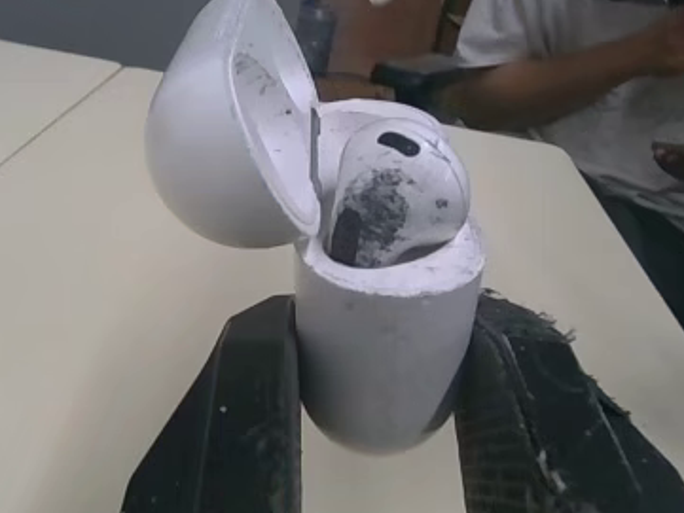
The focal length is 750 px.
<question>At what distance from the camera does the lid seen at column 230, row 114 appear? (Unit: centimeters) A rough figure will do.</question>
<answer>approx. 7 cm</answer>
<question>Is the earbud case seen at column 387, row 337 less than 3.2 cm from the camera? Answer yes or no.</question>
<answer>no</answer>
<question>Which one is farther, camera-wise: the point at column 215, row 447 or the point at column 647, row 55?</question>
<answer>the point at column 647, row 55</answer>
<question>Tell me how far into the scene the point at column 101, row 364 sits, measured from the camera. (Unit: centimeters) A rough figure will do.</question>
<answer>approx. 28 cm</answer>
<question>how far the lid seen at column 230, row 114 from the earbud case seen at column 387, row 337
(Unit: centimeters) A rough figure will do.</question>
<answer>approx. 3 cm</answer>
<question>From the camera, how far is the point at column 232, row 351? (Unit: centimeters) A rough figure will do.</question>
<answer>approx. 8 cm</answer>
